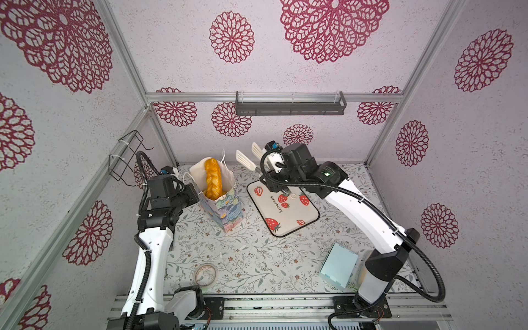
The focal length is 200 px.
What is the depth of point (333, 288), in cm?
80.5
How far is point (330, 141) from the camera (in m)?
1.17
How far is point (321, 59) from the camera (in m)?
0.84
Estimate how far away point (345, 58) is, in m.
0.84
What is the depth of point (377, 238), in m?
0.46
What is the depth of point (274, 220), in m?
0.99
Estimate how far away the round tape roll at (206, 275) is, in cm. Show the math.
Endpoints: (195, 275), (216, 275)
Real size ~ 8.7 cm
Size in pixels = 216 - 195 = 21 px
Distance from the camera = focal length * real size / size in pixels = 200 * 8.7 / 21 = 82.9 cm
